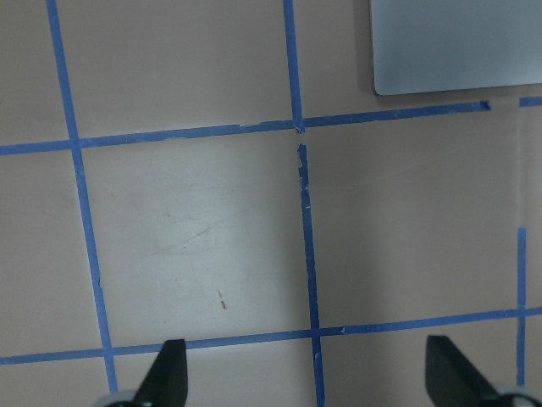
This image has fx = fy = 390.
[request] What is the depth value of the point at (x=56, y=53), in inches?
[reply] 16.0 inches
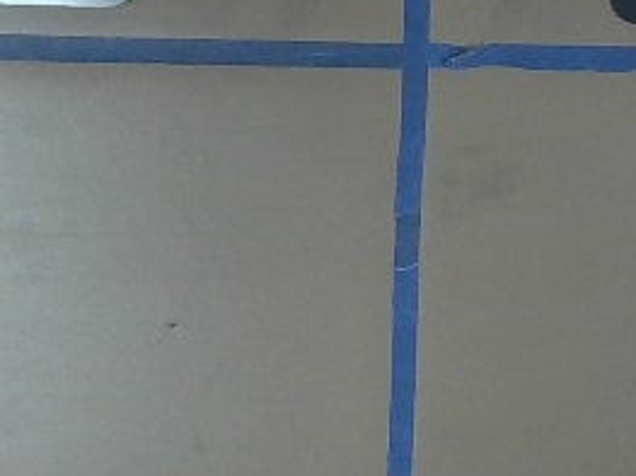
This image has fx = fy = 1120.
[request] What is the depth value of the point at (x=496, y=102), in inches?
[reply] 17.0 inches
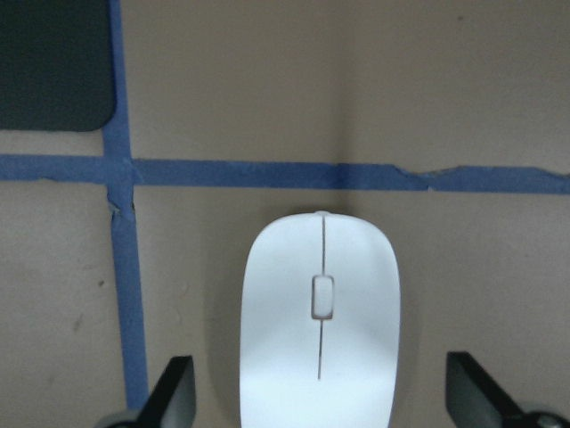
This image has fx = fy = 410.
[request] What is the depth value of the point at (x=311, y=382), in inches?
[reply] 6.0 inches
